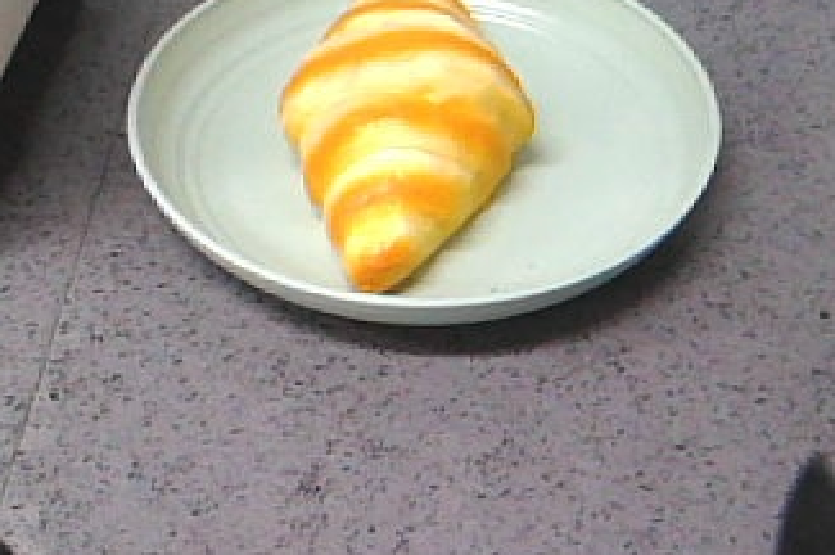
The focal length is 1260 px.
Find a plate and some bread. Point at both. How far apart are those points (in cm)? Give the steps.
Plate: at (615, 168), depth ≈ 43.3 cm
Bread: at (404, 106), depth ≈ 39.5 cm
Gap in the image plane ≈ 7.5 cm
Depth gap = 43.3 - 39.5 = 3.8 cm
Straight-line distance = √(gap in the image plane² + depth gap²) = √(7.5² + 3.8²) = 8.4 cm
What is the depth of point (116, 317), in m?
0.40
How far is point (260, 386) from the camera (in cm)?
37.3
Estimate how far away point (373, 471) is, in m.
0.35
